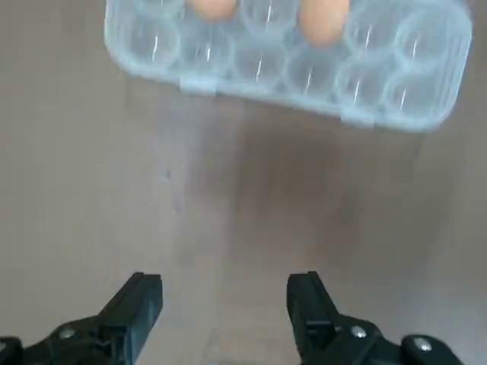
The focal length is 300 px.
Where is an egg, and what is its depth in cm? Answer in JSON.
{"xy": [322, 19], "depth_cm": 23.7}
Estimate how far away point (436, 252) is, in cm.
32.2
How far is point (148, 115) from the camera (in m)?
0.282
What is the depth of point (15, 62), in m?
0.267
